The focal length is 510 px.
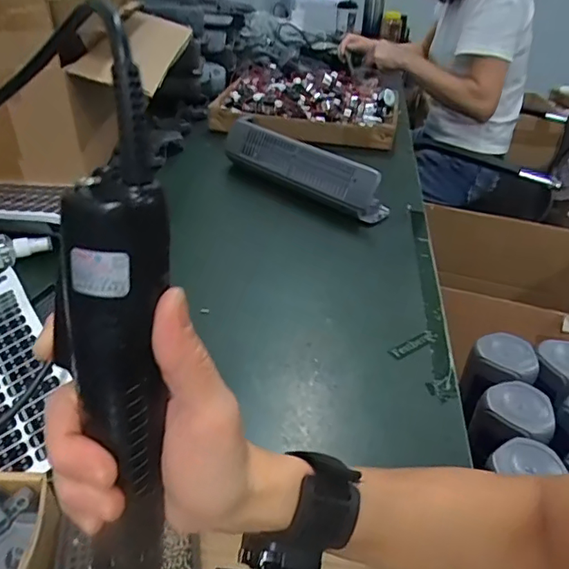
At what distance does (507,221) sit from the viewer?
1189 millimetres

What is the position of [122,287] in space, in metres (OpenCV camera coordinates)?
(-0.059, 0.001, 0.185)

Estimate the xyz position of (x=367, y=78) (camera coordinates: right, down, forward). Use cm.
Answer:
(19.1, -47.7, 117.5)

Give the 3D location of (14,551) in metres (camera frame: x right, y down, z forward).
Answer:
(-0.149, 0.148, 0.281)

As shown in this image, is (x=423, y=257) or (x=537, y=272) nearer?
(x=423, y=257)

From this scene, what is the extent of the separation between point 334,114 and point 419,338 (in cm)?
60.9

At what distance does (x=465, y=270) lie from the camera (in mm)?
1262

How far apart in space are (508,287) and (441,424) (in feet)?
3.048

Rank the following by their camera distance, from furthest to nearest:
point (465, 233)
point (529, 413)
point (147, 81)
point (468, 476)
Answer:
point (465, 233) → point (147, 81) → point (529, 413) → point (468, 476)

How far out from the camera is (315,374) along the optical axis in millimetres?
487

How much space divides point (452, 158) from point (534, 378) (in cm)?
88.1

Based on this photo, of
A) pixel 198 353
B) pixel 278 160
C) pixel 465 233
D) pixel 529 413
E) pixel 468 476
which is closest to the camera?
pixel 198 353

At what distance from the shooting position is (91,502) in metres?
0.212

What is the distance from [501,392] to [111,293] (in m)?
0.529

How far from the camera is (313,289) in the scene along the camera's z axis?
1.979ft

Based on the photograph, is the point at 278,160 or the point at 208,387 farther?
the point at 278,160

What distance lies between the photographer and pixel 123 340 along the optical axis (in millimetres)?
195

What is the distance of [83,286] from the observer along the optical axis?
184 millimetres

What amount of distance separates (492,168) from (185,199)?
35.80 inches

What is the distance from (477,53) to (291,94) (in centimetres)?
80.6

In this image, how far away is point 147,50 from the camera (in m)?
1.042

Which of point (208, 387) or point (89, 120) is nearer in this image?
point (208, 387)

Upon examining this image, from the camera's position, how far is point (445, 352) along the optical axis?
1.717 ft
